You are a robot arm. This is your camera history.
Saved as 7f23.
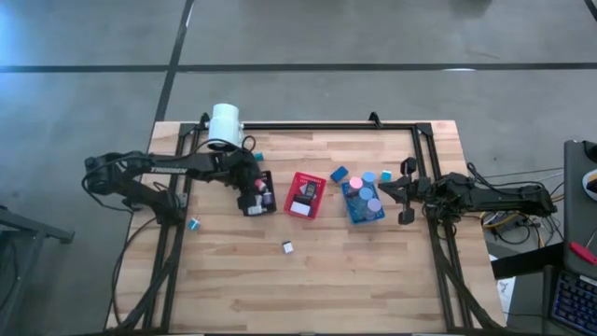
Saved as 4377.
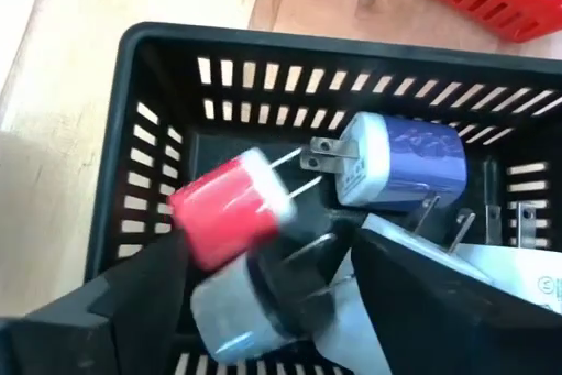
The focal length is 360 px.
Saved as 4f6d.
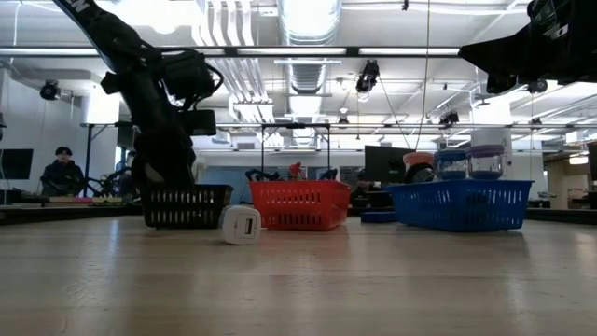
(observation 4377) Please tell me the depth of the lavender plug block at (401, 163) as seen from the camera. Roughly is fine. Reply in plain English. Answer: Estimated at 0.12 m.
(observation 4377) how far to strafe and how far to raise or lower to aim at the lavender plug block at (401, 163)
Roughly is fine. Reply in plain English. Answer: 0.04 m right and 0.02 m up, then it's aligned.
